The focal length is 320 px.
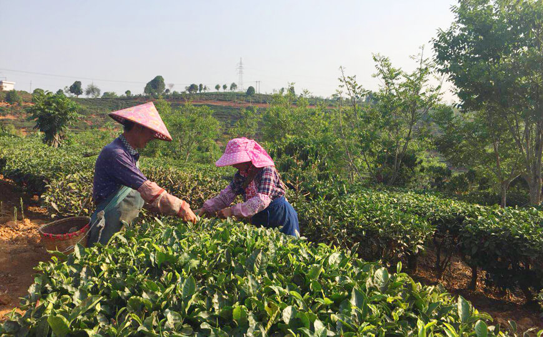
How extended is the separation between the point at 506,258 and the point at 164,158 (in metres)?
12.3

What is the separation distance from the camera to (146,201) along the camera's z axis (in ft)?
7.84

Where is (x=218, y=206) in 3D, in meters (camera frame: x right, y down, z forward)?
(-0.49, 0.35, 2.98)

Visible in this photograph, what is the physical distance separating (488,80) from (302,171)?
16.6 ft

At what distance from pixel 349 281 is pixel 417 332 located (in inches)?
13.3

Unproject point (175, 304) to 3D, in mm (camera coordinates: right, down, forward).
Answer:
(-402, 569, 1353)

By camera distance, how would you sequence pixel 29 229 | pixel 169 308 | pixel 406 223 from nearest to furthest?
pixel 169 308 → pixel 406 223 → pixel 29 229

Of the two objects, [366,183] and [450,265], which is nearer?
[450,265]

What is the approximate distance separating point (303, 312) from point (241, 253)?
59 cm

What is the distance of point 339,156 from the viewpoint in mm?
8297

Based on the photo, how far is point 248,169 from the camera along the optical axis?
286cm

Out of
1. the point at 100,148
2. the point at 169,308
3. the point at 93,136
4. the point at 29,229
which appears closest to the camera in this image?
the point at 169,308

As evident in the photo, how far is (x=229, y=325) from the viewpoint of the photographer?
1.27 meters

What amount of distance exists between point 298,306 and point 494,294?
12.9 feet

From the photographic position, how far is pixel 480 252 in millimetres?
3865

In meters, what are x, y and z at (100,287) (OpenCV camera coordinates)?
(-0.76, 0.53, 1.45)

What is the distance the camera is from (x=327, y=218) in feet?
12.3

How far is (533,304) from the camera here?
3639 millimetres

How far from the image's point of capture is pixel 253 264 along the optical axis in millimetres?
1597

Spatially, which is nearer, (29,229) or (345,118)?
(29,229)

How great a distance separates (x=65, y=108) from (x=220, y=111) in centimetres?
4769

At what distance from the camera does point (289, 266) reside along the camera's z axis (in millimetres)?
1687

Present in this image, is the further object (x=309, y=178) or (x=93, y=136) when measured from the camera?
(x=93, y=136)
